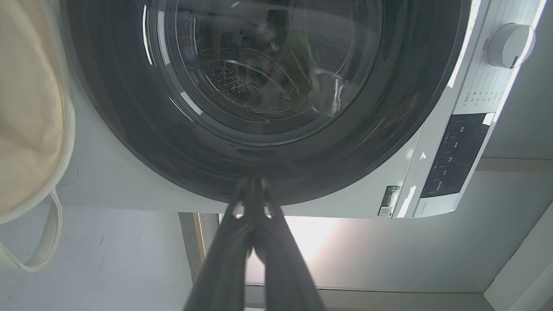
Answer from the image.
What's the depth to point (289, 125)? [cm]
42.3
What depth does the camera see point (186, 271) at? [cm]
152.1
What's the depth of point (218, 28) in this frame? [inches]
14.5
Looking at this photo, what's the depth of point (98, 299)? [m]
0.736
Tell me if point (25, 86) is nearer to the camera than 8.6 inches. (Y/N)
N.
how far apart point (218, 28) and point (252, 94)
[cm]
10.8
